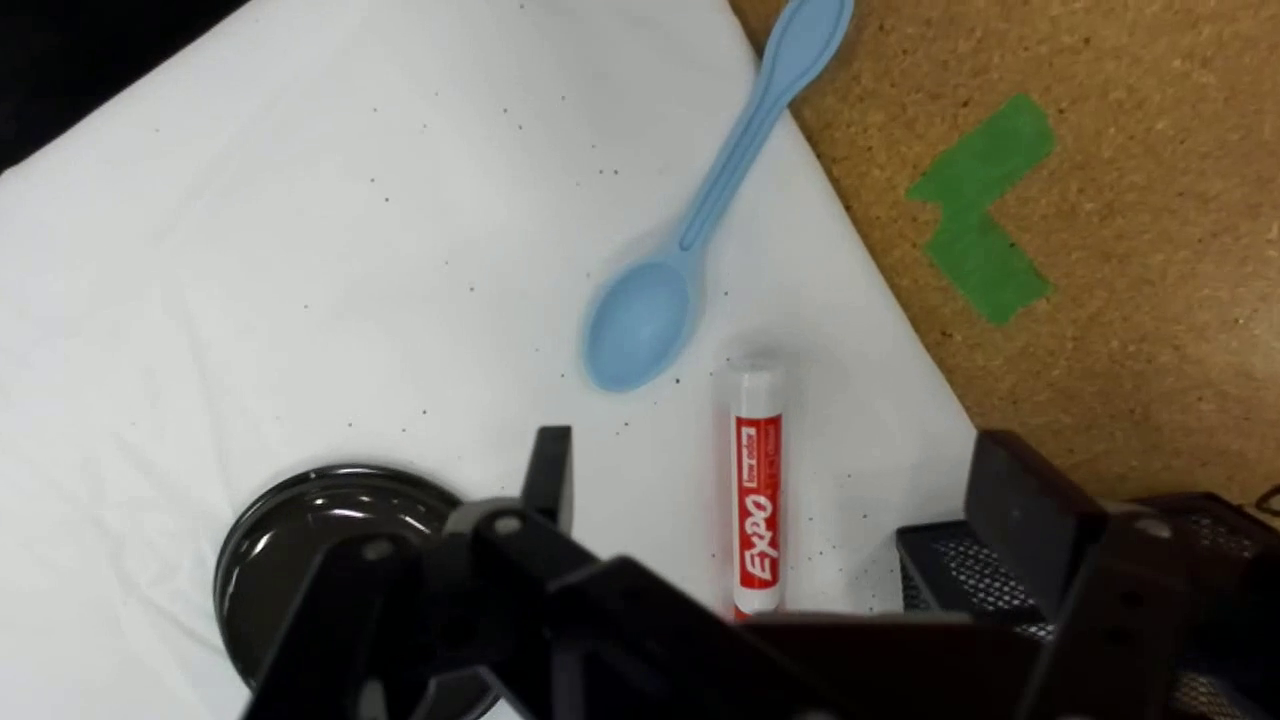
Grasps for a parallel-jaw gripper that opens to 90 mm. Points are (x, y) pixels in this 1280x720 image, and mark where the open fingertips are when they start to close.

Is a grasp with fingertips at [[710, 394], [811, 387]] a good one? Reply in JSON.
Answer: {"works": false, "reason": "slips"}

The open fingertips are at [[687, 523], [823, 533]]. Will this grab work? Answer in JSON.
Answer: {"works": true}

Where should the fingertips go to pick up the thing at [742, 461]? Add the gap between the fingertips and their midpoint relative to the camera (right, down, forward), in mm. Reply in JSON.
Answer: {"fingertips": [[703, 486], [808, 488]], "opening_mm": 38, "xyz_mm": [42, 45, 266]}

